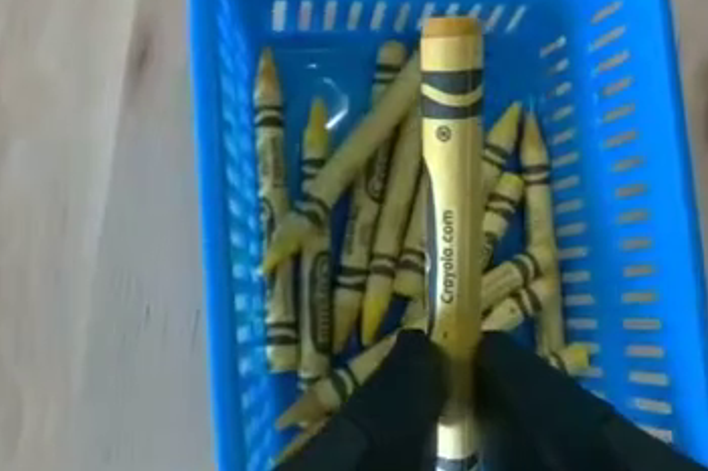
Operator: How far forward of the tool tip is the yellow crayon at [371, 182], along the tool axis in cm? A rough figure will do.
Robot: 9 centimetres
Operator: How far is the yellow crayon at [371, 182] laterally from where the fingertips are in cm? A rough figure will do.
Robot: 2 centimetres left
